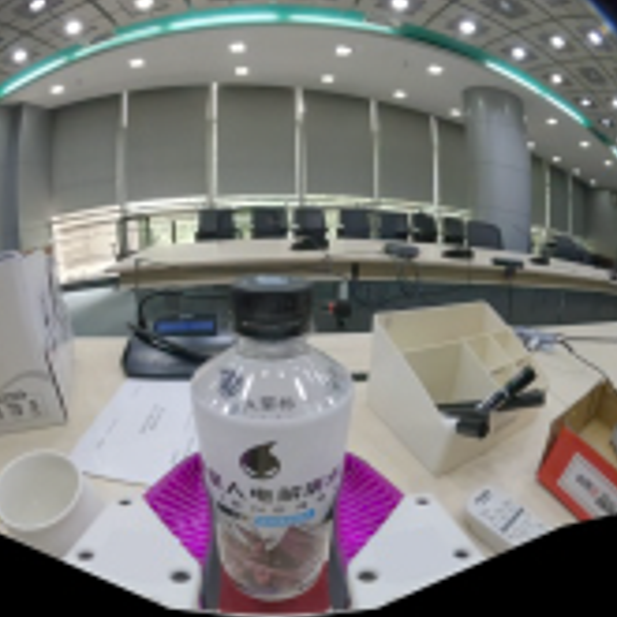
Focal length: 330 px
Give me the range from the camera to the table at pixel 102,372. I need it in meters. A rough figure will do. It's about 0.5 m away.
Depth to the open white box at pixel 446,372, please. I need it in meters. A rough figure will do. Roughly 0.4 m from the viewpoint.
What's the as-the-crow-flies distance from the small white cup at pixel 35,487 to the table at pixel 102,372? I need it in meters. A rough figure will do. Roughly 0.3 m in a straight line.
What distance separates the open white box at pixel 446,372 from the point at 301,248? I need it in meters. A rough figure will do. 1.5 m
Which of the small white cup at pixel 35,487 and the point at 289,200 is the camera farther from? The point at 289,200 is further.
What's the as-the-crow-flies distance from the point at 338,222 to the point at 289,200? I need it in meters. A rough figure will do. I'd say 0.9 m.
